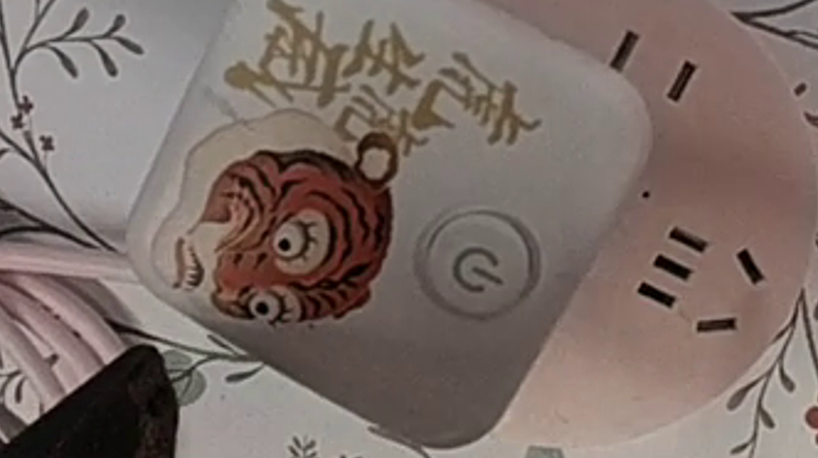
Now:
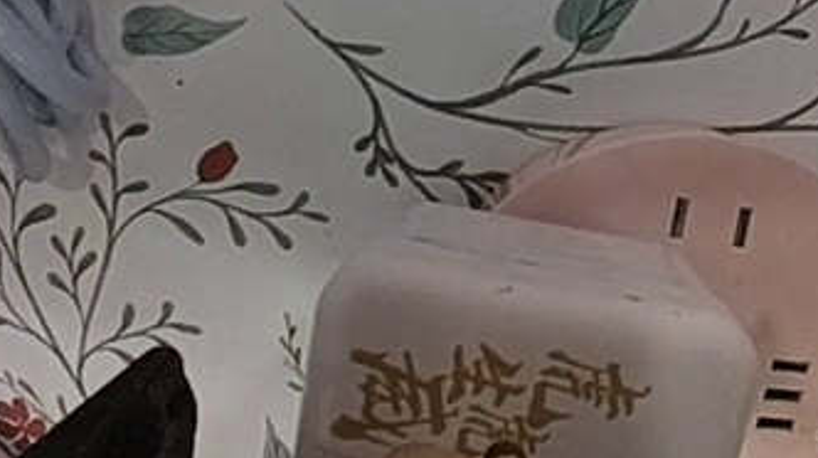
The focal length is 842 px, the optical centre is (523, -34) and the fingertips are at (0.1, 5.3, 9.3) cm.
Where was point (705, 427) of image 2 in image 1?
[582, 182]
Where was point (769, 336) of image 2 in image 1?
[677, 203]
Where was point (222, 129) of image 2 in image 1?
out of view
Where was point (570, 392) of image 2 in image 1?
[461, 101]
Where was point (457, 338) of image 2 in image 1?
[371, 13]
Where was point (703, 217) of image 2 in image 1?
[647, 58]
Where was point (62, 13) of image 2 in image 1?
out of view
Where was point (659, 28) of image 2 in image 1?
out of view
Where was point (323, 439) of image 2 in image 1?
[215, 82]
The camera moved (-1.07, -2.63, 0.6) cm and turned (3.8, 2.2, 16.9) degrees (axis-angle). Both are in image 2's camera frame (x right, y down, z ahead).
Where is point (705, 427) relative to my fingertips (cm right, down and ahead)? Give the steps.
In image 1: (582, 182)
Lens distortion: too large to triangulate
Estimated depth ≈ 9.1 cm
Right of the camera ≈ 2.2 cm
Down from the camera ≈ 5.6 cm
Offset = (right, down, depth) − fingertips = (2.2, 5.6, 9.1) − (0.1, 5.3, 9.3) = (2.1, 0.3, -0.2) cm
Is that point where the fingertips would close? maybe
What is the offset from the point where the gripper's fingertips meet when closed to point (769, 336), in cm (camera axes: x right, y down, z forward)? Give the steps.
In image 1: (677, 203)
Lens distortion: too large to triangulate
Estimated depth ≈ 14.9 cm
Right of the camera ≈ 4.8 cm
Down from the camera ≈ 7.2 cm
Offset = (right, down, depth) − fingertips = (4.8, 7.2, 14.9) − (0.1, 5.3, 9.3) = (4.7, 1.9, 5.6) cm
Is that point where the fingertips would close? no
